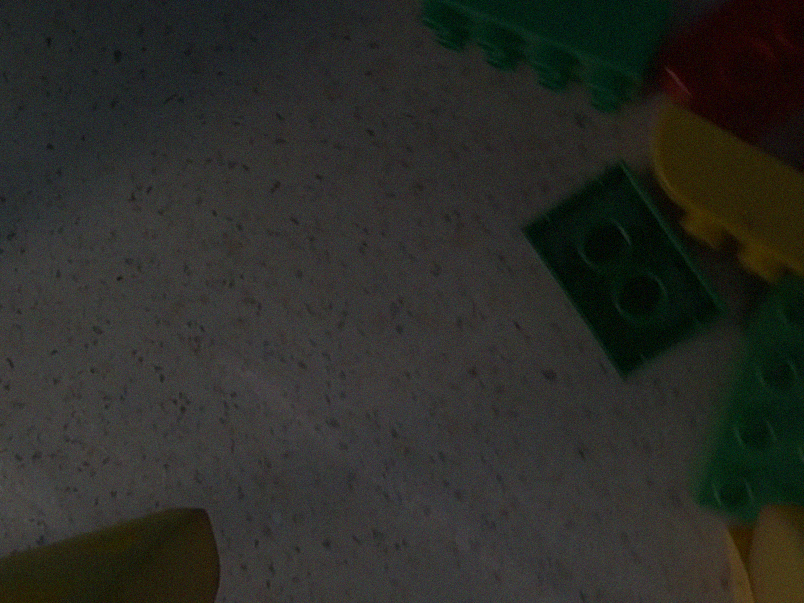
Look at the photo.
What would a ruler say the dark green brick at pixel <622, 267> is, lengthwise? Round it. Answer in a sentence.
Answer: A ruler laid along the dark green brick at pixel <622, 267> would read about 0.05 metres.
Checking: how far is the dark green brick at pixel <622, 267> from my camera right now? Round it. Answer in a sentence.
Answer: Seen from the camera, the dark green brick at pixel <622, 267> lies at a depth of 0.17 metres.
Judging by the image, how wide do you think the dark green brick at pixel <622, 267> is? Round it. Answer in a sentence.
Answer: The estimated width of the dark green brick at pixel <622, 267> is 0.03 metres.
